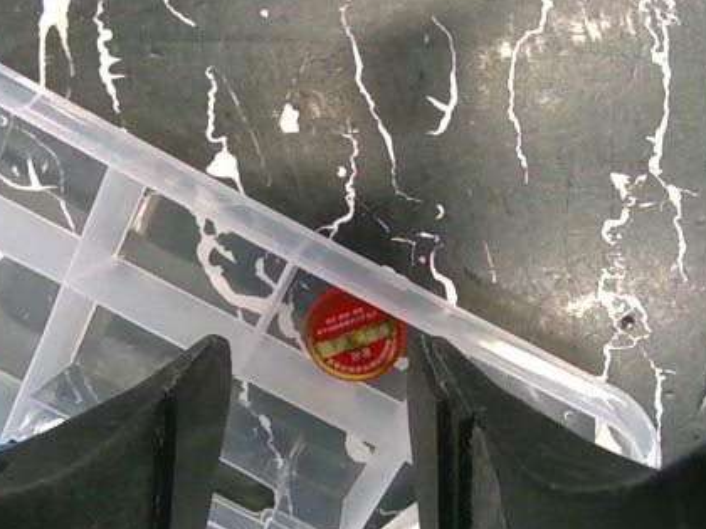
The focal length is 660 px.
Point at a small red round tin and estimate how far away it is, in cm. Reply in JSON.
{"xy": [353, 335], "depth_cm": 16.9}
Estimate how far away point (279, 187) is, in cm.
17.1
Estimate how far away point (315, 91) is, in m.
0.164
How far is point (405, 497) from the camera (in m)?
0.191
